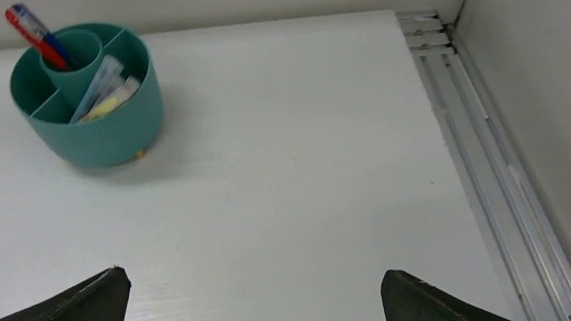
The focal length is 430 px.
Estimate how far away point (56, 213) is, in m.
0.478
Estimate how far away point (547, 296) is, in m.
0.433
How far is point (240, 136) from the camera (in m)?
0.518
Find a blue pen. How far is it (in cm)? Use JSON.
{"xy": [23, 12], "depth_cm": 40.1}
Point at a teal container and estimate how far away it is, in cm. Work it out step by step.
Position in the image: (118, 138)
Edges: (35, 130), (151, 61)
Span in pixels = sqrt((151 - 35)**2 + (130 - 61)**2) = 135 px
Physical span ~ 14.0 cm
Distance from the camera = focal length * physical span / span in pixels = 430 * 14.0 / 135 = 44.6 cm
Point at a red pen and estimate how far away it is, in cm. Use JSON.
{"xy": [50, 55], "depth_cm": 42.7}
